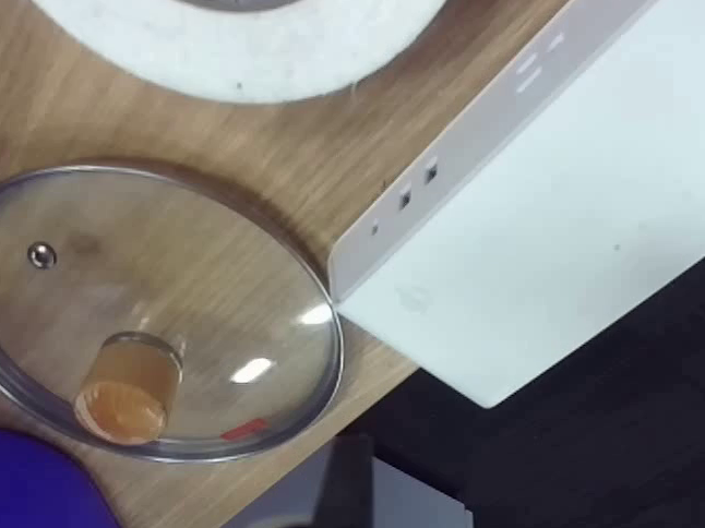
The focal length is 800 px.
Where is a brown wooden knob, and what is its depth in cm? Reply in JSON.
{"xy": [123, 403], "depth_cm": 30.6}
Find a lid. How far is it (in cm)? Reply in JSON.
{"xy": [114, 264], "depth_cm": 33.2}
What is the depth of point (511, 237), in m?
0.253
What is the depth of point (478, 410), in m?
1.499
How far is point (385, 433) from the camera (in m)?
1.539
